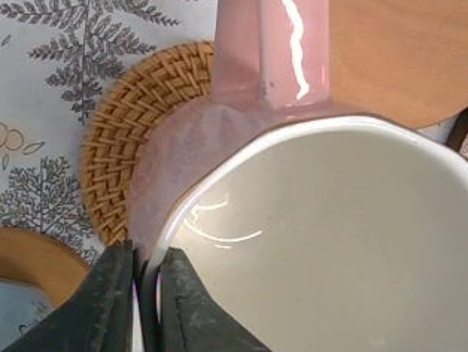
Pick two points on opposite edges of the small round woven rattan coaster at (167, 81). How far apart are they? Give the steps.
True size: about 7.5 cm
Edge pixels: (88, 212), (183, 45)
Apparent size = sqrt((183 - 88)^2 + (212 - 45)^2) = 192 px
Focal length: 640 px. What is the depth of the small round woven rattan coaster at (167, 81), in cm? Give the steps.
Depth = focal length * true size / apparent size = 640 * 7.5 / 192 = 25.0 cm
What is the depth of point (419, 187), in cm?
14.4
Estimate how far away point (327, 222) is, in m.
0.175
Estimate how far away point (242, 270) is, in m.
0.185
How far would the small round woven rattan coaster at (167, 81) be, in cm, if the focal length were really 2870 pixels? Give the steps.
Depth = focal length * true size / apparent size = 2870 * 7.5 / 192 = 112.1 cm
